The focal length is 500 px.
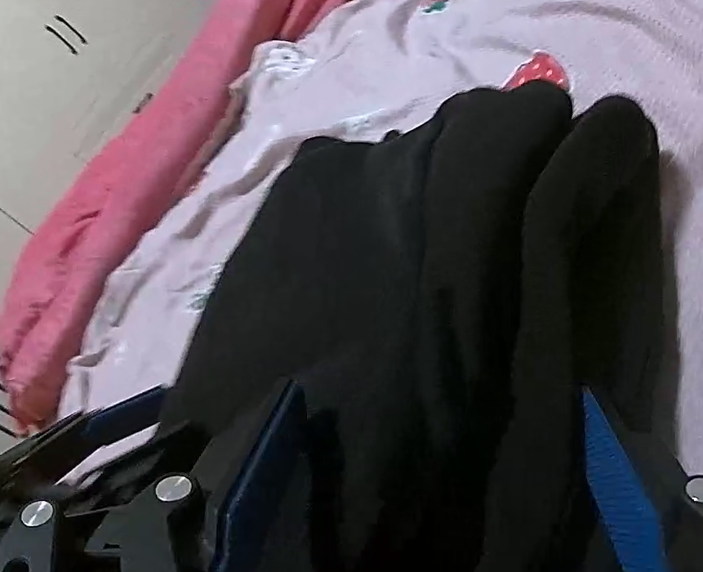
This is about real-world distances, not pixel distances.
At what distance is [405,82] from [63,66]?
2201mm

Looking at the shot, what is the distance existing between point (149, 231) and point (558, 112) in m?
0.66

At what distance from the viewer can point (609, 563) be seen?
96mm

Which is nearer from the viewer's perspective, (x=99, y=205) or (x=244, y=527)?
(x=244, y=527)

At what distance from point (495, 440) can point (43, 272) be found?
35.06 inches

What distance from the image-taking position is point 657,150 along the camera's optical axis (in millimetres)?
154

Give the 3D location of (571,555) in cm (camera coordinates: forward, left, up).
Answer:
(9.9, -5.0, -6.6)

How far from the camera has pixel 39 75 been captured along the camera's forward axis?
1793 mm

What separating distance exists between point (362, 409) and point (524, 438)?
0.137ft

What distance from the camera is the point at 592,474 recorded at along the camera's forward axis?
0.10 m

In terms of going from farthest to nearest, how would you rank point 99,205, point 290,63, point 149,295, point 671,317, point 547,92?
point 99,205 → point 290,63 → point 149,295 → point 547,92 → point 671,317

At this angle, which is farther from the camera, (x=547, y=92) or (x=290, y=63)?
(x=290, y=63)

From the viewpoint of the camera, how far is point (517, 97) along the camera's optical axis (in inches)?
6.27

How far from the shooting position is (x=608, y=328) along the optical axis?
0.420 ft

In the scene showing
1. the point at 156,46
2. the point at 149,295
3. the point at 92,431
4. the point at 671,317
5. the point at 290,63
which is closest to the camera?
the point at 671,317

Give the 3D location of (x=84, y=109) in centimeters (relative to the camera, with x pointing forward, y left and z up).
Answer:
(195.2, 125.2, 76.5)

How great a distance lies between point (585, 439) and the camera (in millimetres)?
103

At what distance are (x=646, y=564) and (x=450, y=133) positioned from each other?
0.14m

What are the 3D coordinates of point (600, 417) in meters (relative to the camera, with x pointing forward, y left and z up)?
(0.095, -0.052, -0.029)

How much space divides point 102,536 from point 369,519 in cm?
6.4

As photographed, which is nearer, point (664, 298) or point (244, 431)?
point (244, 431)

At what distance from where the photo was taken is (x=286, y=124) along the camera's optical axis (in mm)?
471

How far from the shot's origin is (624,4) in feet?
0.75
